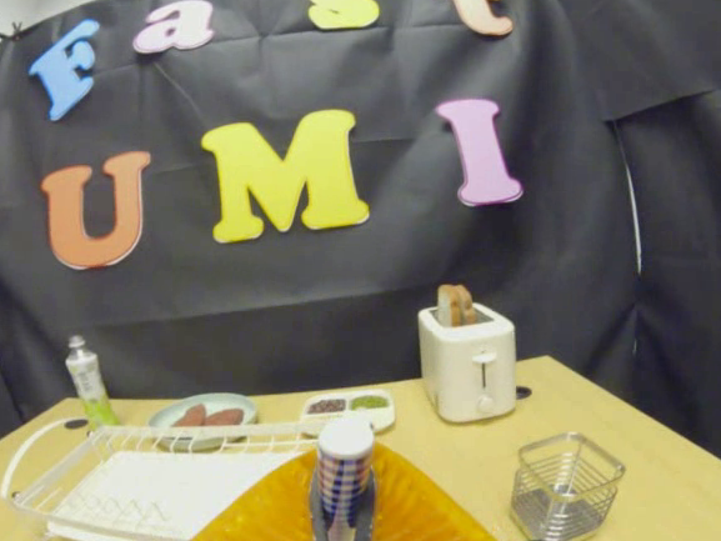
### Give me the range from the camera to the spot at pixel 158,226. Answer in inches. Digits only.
32.3

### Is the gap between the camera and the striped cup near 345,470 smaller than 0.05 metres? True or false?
False.

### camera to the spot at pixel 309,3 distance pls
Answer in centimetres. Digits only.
84.1

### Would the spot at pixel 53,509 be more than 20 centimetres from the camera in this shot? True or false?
True.

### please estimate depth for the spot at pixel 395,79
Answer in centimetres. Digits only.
87.7

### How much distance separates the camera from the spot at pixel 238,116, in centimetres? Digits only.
83.6

